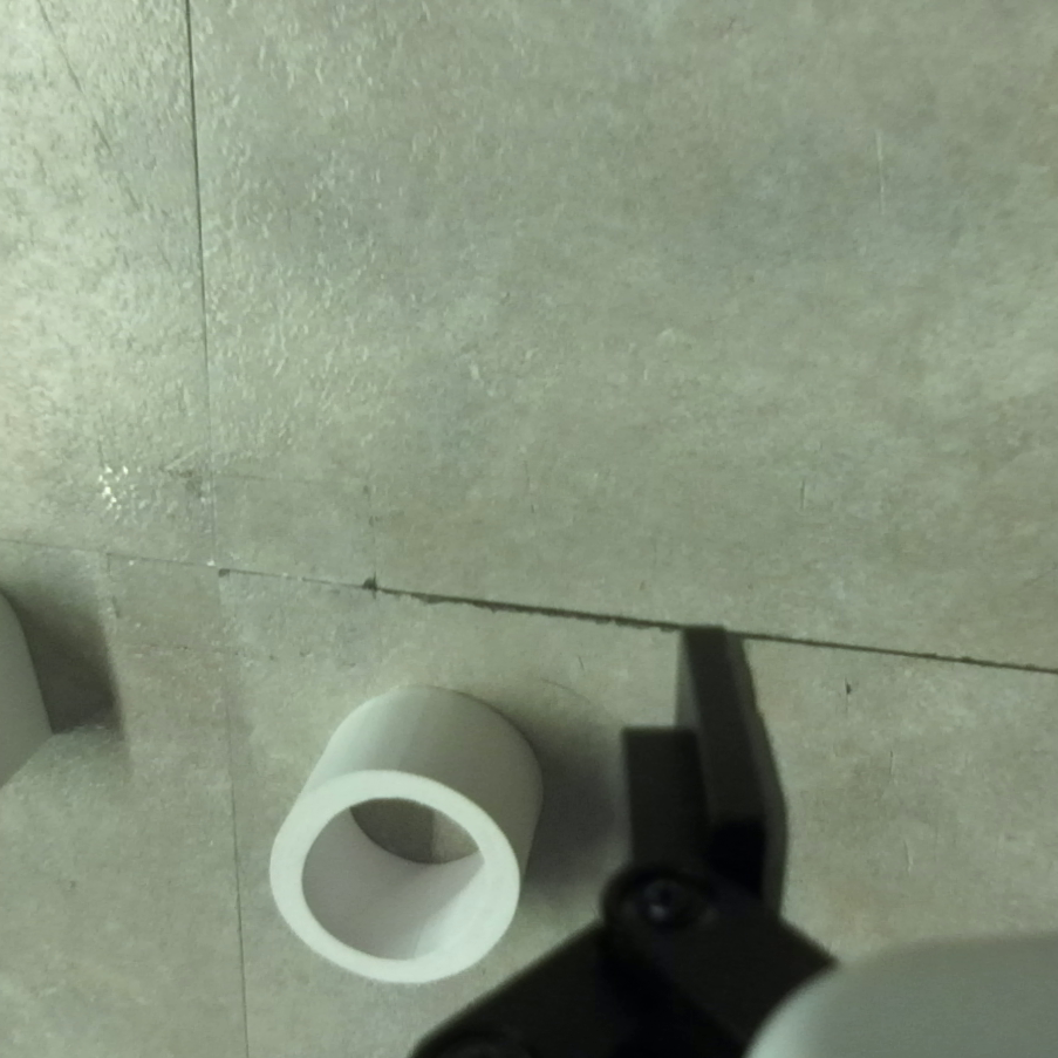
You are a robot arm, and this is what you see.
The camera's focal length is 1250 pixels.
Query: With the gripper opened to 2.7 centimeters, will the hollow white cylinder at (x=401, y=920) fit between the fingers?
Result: Nope
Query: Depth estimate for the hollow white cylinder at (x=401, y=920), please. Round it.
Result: 33 centimeters
